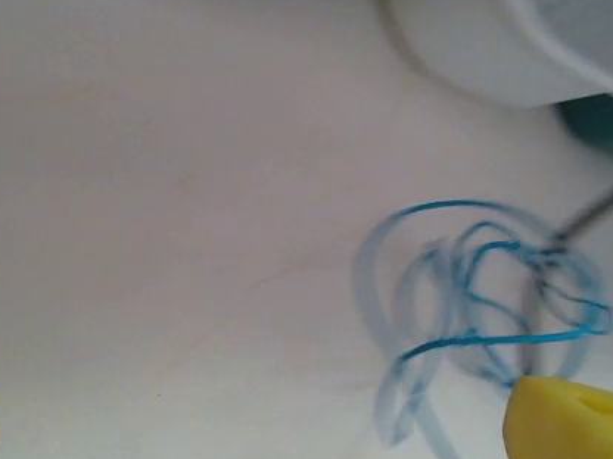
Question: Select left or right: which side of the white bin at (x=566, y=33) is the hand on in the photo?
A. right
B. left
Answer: B.

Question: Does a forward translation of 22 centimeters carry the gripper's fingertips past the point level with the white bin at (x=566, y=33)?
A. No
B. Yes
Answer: A.

